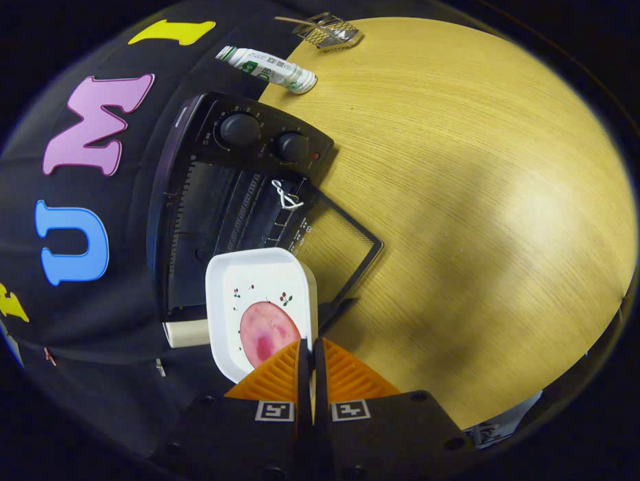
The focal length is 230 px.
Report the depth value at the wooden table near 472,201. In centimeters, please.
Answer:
About 17.9 centimeters
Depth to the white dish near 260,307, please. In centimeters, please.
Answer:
About 19.1 centimeters
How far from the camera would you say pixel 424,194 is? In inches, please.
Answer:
About 8.4 inches
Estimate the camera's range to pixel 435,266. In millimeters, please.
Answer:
About 206 millimeters
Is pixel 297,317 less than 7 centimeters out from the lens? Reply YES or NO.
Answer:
NO
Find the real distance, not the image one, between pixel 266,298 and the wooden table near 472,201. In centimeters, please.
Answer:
About 22.1 centimeters
